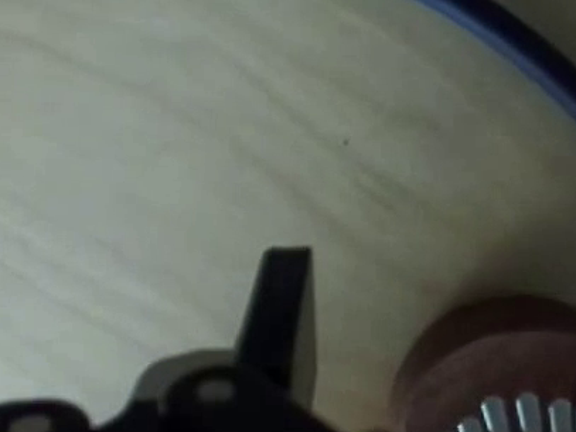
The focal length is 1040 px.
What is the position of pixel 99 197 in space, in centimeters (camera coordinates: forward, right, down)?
(20.8, -3.6, -0.4)

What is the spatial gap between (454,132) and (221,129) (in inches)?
1.78

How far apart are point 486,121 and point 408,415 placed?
0.058 m

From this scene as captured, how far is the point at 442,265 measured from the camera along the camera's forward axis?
205 mm

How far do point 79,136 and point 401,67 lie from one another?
0.208ft

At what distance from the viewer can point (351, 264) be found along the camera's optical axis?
20.7 cm

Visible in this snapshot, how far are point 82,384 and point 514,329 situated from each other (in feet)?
0.286

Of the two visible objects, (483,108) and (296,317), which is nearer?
(296,317)

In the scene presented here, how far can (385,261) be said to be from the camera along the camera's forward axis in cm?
20.6

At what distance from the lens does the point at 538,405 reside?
18.7cm

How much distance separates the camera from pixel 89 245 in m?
0.210

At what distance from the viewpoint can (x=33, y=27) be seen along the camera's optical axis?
0.201 metres

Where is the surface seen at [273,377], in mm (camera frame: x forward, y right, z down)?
(125, -1, 19)

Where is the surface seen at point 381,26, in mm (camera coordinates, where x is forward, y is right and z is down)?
(195, 18, -36)

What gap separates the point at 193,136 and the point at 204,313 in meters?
0.036

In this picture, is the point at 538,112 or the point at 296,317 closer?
the point at 296,317

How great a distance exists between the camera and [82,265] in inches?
8.31

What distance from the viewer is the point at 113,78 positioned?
0.662 feet

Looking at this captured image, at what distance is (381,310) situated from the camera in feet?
0.684

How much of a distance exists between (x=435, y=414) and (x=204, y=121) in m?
0.070

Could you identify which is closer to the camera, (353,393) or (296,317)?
(296,317)
